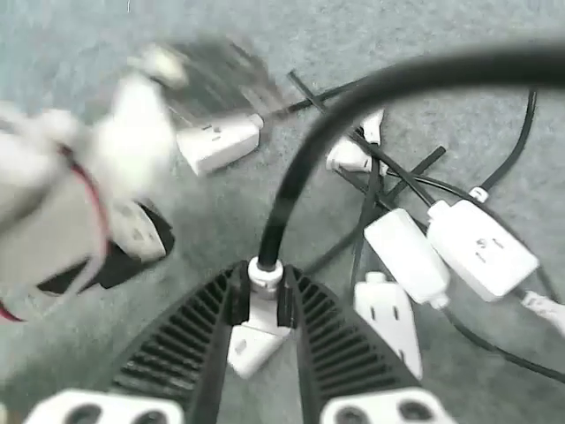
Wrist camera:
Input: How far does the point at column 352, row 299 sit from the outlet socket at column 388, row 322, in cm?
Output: It's about 3.0 cm.
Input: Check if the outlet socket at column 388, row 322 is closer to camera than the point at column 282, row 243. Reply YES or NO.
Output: YES
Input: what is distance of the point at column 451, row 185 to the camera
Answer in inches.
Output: About 10.2 in.
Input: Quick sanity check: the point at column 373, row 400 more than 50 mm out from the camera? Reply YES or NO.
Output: YES
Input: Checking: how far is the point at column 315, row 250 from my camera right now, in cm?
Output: I'd say 24.4 cm.
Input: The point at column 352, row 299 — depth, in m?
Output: 0.232 m.
